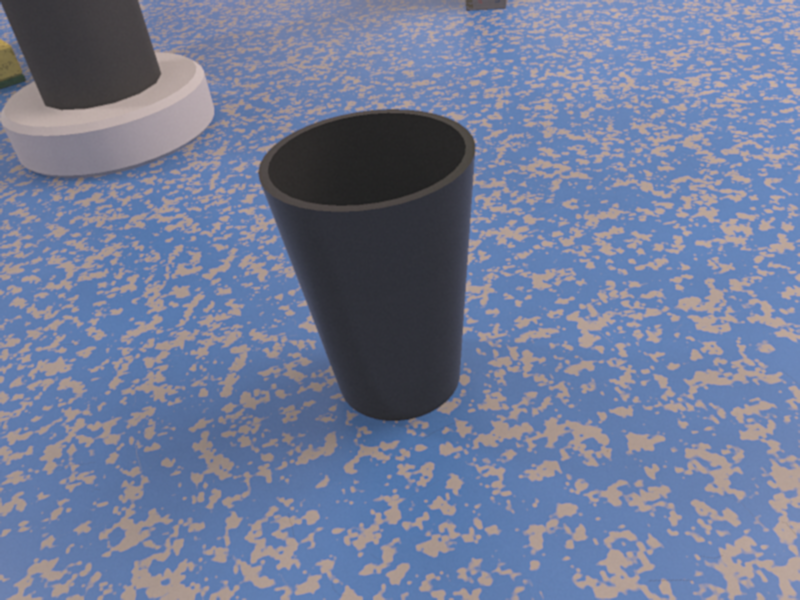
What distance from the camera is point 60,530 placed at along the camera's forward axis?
9.47 inches

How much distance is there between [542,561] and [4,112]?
0.44 m

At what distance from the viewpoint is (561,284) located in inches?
12.44

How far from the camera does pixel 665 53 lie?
0.51 metres

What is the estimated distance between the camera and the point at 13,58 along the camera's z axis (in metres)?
0.60

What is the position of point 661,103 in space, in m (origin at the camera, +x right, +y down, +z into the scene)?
(0.164, -0.123, 0.449)

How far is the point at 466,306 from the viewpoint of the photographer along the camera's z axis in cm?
31.1

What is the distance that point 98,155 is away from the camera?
0.44 meters

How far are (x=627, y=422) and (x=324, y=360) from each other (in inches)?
4.71

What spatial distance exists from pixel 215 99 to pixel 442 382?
1.200ft

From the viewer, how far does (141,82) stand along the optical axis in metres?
0.46

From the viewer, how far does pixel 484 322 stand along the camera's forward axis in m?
0.30

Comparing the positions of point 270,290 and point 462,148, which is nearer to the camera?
point 462,148

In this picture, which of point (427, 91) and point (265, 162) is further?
point (427, 91)

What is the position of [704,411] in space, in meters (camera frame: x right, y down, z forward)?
(0.106, 0.039, 0.251)

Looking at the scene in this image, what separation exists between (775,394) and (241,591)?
7.55 inches

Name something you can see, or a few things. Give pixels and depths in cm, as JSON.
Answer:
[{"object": "cup", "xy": [381, 252], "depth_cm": 20.7}]

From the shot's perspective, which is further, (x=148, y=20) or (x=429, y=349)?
(x=148, y=20)
